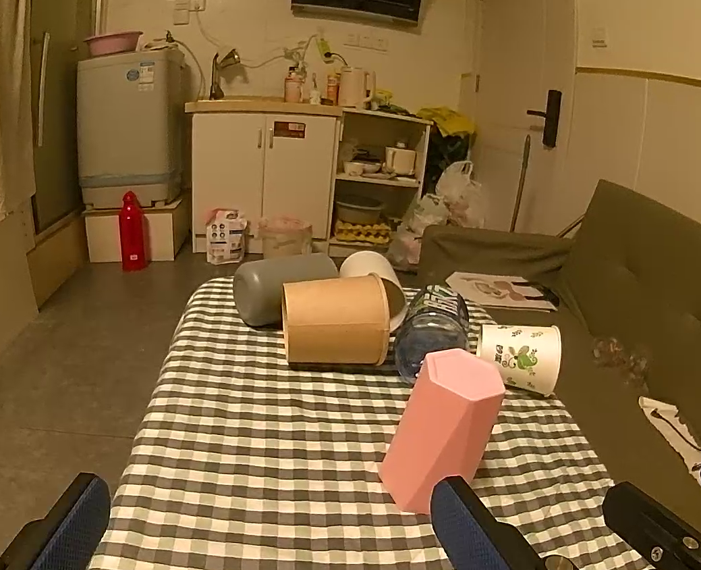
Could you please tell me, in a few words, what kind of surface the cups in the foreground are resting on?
A checkered cloth
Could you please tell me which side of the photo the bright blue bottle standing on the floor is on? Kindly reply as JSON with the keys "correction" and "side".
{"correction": "The bottle standing on the floor is red, not bright blue.", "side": "left"}
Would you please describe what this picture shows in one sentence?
Several cups and containers and a clear bottle sit on a checkered cloth beside a dark sofa, with a kitchen counter, shelves and a door in the background and dark gripper parts at the bottom edge.
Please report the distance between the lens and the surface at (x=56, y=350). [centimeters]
~112.1 cm.
